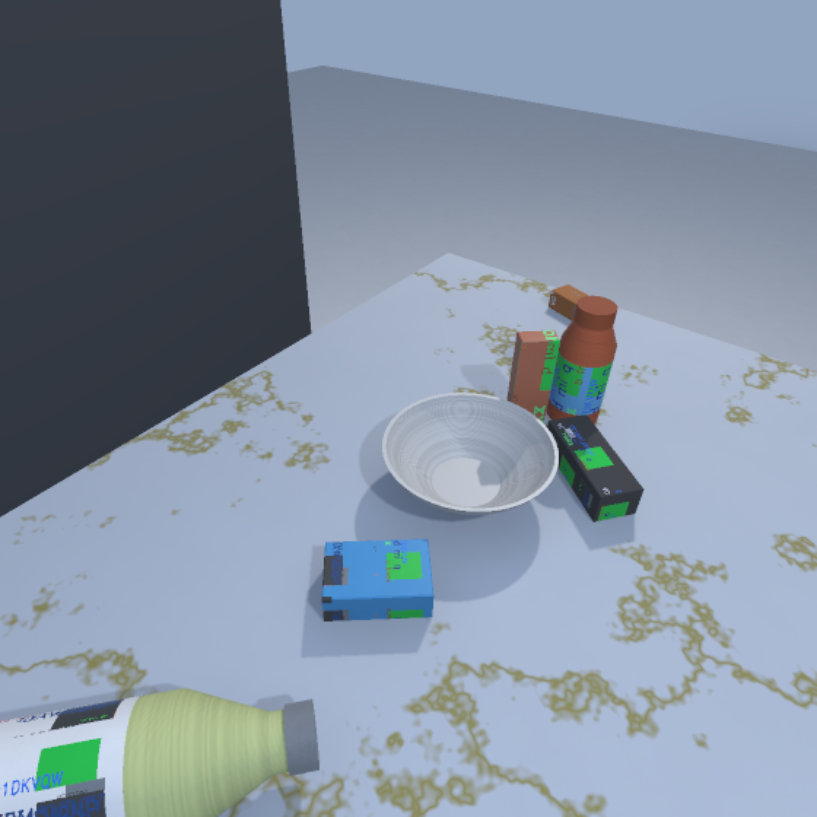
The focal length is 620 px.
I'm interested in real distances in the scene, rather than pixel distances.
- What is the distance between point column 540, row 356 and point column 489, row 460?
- About 3 in
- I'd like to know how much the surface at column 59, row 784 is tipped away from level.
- About 24°
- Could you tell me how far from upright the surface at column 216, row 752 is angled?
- About 57°
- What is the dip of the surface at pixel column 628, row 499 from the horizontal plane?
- About 89°
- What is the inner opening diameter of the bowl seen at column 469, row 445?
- About 5 in
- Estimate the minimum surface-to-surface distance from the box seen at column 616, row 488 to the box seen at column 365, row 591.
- About 5 in
